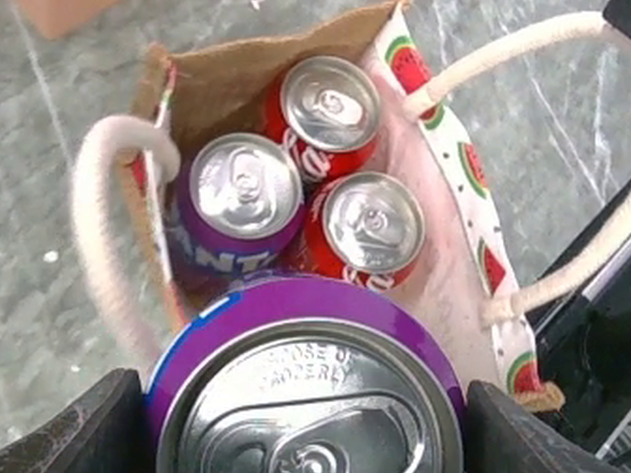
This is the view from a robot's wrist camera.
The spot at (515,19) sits 59.1 centimeters from the camera.
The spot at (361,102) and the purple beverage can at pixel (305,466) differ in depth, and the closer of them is the purple beverage can at pixel (305,466).
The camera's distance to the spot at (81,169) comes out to 21.9 centimeters.
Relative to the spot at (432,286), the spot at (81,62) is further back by 9.6 centimeters.
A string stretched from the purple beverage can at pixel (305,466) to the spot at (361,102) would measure 28.9 centimeters.
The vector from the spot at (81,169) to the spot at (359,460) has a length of 13.3 centimeters.
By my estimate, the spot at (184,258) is 37.9 centimeters from the camera.
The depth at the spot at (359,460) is 12.6 centimeters.
